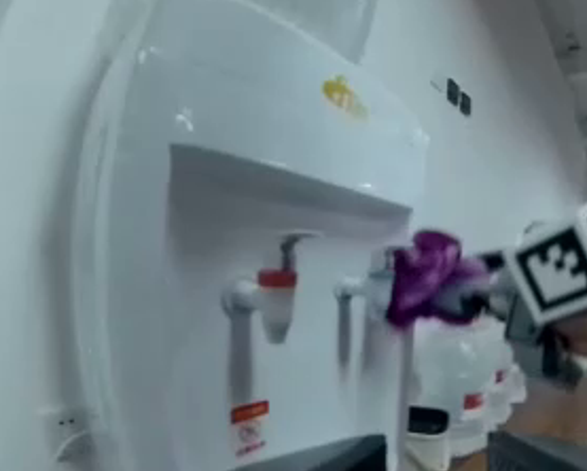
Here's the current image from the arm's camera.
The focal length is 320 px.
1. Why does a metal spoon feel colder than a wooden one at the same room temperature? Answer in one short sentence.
Metal conducts heat away from your hand faster than wood does.
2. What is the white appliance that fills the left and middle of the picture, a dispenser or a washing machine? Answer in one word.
Dispenser
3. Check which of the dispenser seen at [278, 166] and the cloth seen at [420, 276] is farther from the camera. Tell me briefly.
It's the cloth.
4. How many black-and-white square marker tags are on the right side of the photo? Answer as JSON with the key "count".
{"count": 1}
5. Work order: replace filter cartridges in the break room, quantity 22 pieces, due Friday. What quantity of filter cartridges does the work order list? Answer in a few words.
22 pieces
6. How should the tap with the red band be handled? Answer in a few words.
Carefully, as it may run hot.
